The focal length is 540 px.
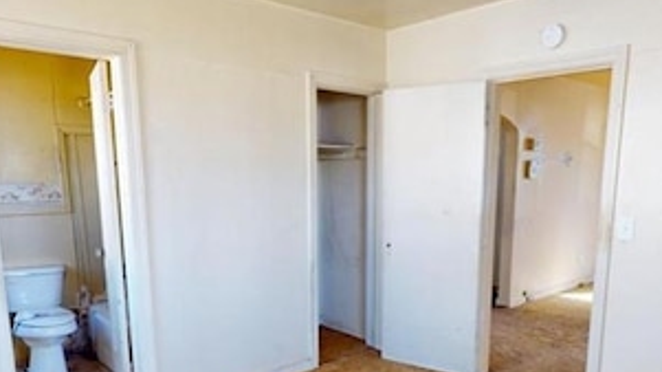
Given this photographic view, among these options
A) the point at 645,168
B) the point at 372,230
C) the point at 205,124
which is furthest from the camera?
the point at 372,230

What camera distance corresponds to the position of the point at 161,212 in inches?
113

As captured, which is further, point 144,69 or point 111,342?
point 111,342

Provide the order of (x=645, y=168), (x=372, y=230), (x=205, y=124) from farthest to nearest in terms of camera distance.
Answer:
(x=372, y=230)
(x=205, y=124)
(x=645, y=168)

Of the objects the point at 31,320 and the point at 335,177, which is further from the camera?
the point at 335,177

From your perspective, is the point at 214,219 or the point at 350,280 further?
the point at 350,280

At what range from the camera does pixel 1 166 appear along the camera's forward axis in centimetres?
389

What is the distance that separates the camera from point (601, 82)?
613cm

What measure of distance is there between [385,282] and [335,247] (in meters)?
0.81

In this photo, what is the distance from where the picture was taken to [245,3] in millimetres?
3175

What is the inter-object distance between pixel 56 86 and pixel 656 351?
4136mm

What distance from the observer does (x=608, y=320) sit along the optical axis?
2.67 meters

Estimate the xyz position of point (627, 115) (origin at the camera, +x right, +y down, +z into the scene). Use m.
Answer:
(1.45, -0.33, 2.62)

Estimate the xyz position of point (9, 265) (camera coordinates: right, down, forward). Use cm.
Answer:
(-221, 58, 385)

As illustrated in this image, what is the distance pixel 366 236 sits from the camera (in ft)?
13.5

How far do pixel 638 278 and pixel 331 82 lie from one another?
2119 mm

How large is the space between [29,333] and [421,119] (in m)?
2.72

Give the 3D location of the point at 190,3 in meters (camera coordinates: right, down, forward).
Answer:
(-0.71, -0.90, 2.99)

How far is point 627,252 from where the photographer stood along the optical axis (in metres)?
2.61

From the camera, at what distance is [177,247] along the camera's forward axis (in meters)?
2.93

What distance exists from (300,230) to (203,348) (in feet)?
3.05

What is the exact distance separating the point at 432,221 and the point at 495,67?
993 mm

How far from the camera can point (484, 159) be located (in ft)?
10.7
